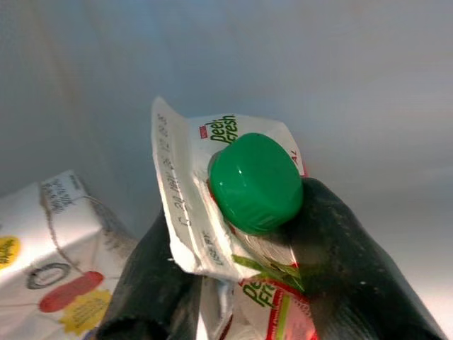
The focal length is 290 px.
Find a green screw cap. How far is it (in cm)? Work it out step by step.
Location: (255, 183)
Edge pixels: (229, 145), (282, 223)
Size in pixels = sqrt((282 - 229)^2 + (223 - 145)^2) = 94 px
Actual size: about 2.5 cm
Distance = focal length * actual size / size in pixels = 290 * 2.5 / 94 = 7.7 cm
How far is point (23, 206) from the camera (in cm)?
8.4
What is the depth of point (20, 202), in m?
0.085
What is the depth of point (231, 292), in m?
0.077
